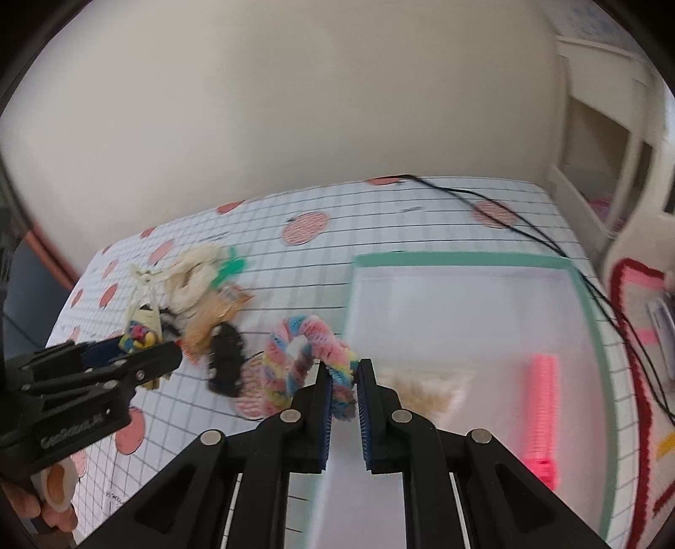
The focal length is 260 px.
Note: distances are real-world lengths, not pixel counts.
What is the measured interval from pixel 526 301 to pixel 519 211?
15.3 cm

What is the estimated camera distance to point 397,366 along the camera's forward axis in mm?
196

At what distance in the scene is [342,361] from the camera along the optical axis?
0.375 ft

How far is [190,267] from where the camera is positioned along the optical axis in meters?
0.285

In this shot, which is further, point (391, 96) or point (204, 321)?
point (391, 96)

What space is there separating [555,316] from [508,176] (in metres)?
0.341

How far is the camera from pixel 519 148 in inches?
13.20

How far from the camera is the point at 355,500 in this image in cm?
14.0

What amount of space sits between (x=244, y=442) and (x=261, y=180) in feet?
1.703

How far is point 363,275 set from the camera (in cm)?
25.2

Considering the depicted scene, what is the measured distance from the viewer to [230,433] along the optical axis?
0.611ft

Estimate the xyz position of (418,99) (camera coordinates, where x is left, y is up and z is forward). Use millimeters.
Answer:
(-121, 321, 319)

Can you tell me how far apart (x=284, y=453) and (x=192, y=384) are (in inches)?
8.37

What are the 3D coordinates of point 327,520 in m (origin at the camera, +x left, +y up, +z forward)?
(0.011, -0.156, 0.132)

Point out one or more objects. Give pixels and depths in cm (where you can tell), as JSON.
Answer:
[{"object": "blurred pale bag", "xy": [422, 388], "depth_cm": 15.8}, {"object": "pink comb", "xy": [541, 405], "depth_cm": 14.2}, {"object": "snack packet", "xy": [210, 320], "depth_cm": 24.0}, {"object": "black toy car", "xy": [225, 362], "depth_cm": 20.5}, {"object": "fuzzy ring", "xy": [304, 359]}]

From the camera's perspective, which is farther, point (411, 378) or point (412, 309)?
point (412, 309)

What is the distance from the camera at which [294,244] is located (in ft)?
1.039

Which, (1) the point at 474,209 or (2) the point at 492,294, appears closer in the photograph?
(2) the point at 492,294
